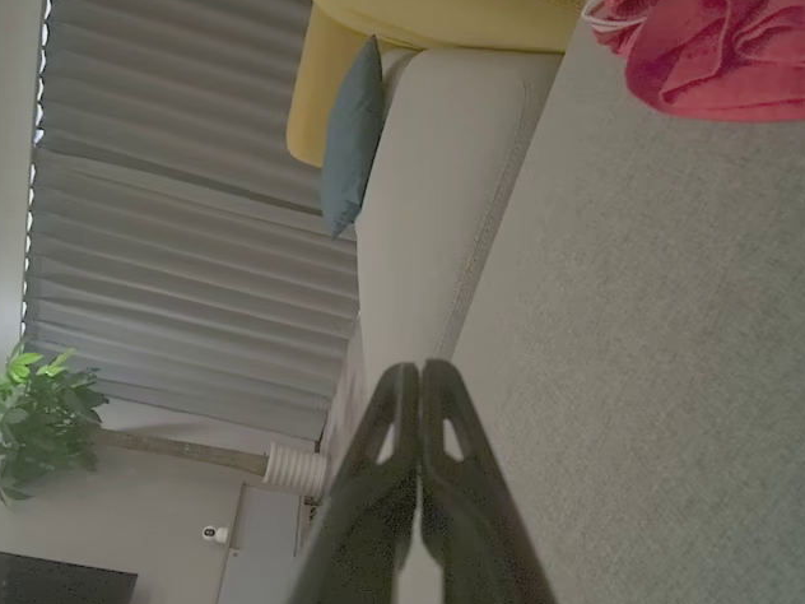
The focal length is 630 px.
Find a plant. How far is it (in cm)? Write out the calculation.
Pixel: (36, 423)
Edges: (9, 359), (56, 471)
Size in pixels = sqrt((56 - 9)^2 + (471 - 359)^2) = 121 px
True size: about 67.3 cm
Depth = focal length * true size / size in pixels = 630 * 67.3 / 121 = 350.4 cm
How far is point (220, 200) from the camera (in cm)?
384.4
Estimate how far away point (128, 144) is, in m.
3.67
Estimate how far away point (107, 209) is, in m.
3.80
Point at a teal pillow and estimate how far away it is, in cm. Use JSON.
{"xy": [358, 105], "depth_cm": 173.3}
